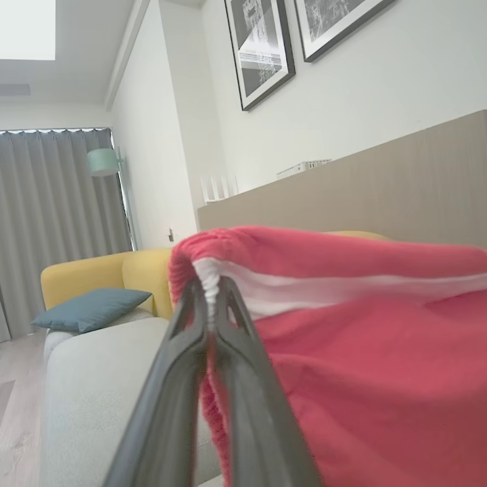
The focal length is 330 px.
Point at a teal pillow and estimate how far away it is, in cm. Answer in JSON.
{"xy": [92, 310], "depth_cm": 168.4}
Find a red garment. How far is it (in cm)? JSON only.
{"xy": [416, 330], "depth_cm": 12.7}
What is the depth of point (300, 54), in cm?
138.8
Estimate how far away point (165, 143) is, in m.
2.267
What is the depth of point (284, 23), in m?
1.422
